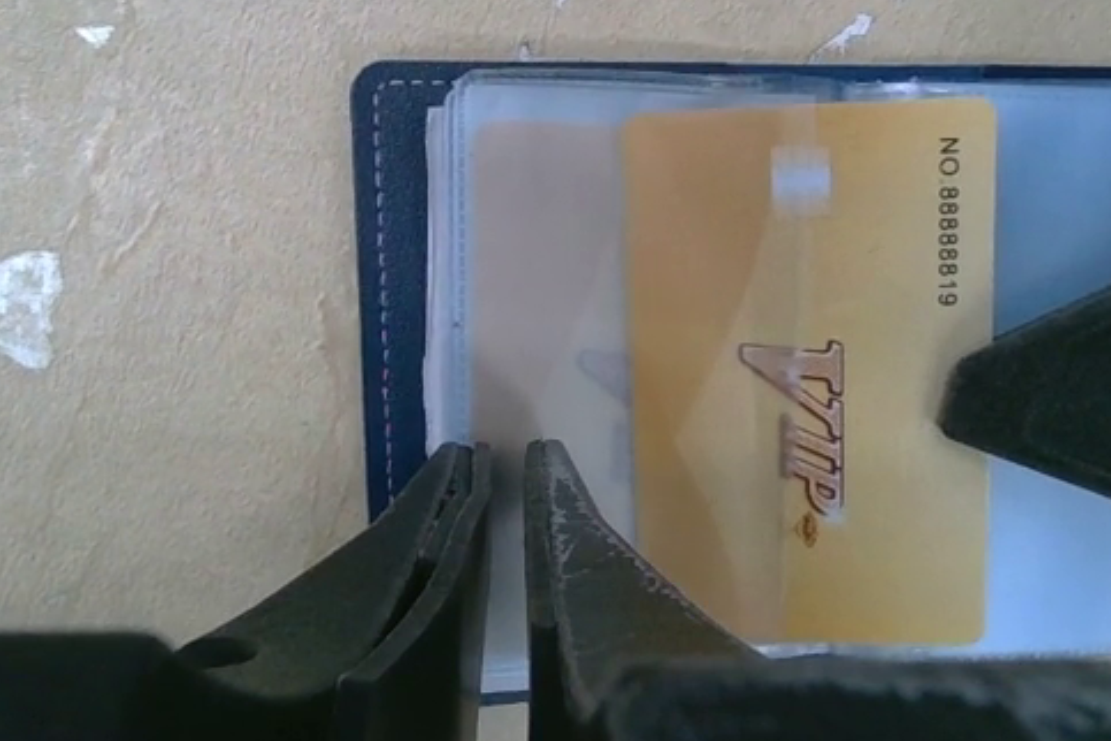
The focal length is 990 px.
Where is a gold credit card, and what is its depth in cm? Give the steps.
Pixel: (810, 208)
Endpoints: (631, 371), (948, 371)
Span in the image = 948 - 631 = 317 px
Real span ≈ 4.8 cm
Distance = focal length · real span / span in the image = 990 · 4.8 / 317 = 15.0 cm
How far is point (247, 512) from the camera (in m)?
0.15
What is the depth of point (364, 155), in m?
0.15
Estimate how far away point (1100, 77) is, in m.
0.17
